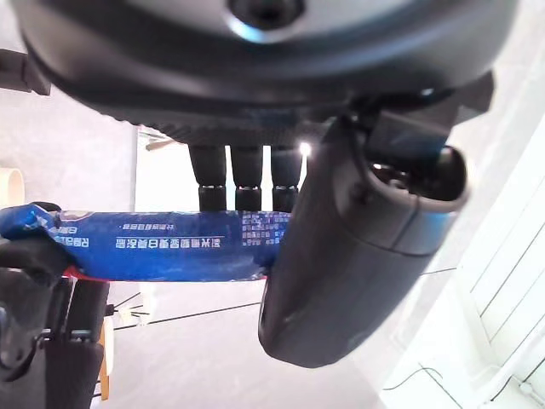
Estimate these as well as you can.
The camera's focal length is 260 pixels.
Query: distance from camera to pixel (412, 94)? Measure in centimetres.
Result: 4.8 cm
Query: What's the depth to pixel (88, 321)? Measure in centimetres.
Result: 14.3 cm
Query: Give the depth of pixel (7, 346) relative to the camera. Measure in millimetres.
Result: 75 mm
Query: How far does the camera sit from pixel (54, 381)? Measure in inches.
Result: 4.9 in
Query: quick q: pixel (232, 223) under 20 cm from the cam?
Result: yes
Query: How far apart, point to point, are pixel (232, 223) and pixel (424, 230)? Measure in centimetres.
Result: 7.2 cm
